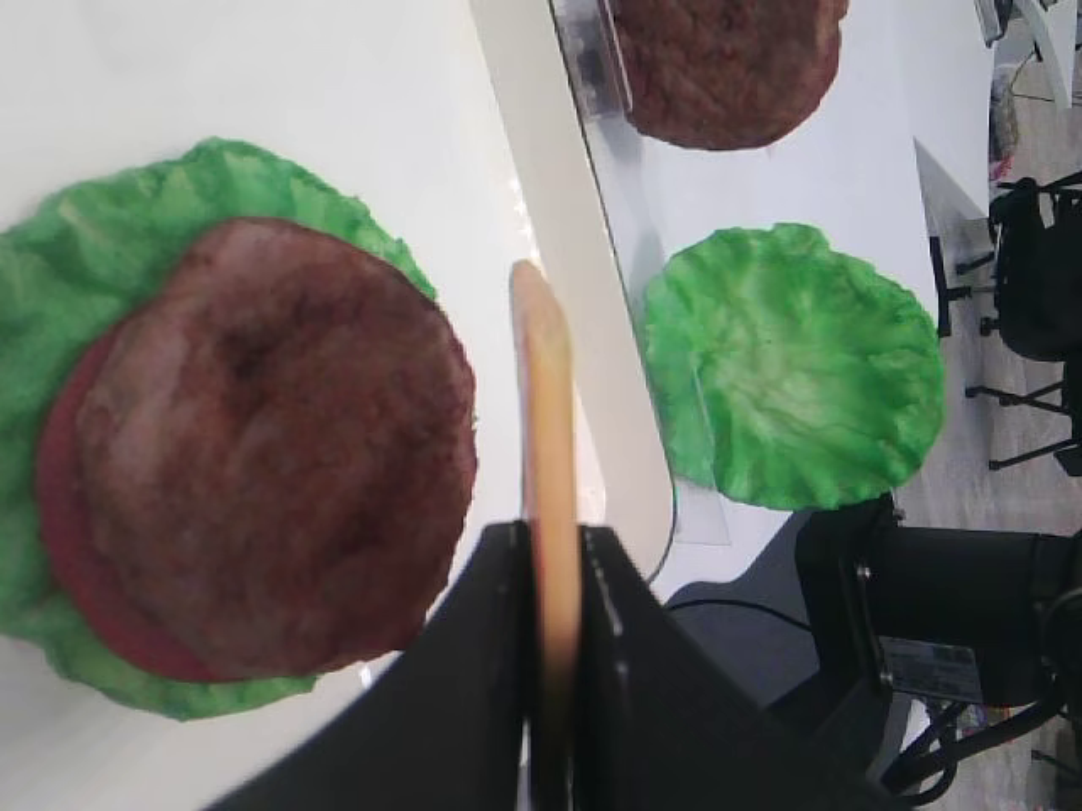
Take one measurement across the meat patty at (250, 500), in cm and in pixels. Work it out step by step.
Real size ≈ 8.4 cm
Opposite edges: (151, 617), (425, 298)
Apparent size = √((425 − 151)² + (617 − 298)²) = 421 px
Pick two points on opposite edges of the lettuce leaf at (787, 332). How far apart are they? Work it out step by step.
Real size ≈ 11.3 cm
Opposite edges: (769, 232), (820, 508)
Apparent size = √((820 − 769)² + (508 − 232)²) = 281 px
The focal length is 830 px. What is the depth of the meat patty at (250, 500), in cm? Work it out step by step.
Depth = focal length × real size ÷ apparent size = 830 × 8.4 ÷ 421 = 16.6 cm
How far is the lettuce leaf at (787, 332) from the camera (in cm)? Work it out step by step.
Depth = focal length × real size ÷ apparent size = 830 × 11.3 ÷ 281 = 33.4 cm
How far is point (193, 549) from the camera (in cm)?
14.2
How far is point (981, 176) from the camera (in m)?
1.005
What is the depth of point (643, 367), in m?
0.290
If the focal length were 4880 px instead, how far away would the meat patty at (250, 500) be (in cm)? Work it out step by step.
Depth = focal length × real size ÷ apparent size = 4880 × 8.4 ÷ 421 = 97.4 cm
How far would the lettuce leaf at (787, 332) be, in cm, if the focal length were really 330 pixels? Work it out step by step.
Depth = focal length × real size ÷ apparent size = 330 × 11.3 ÷ 281 = 13.3 cm
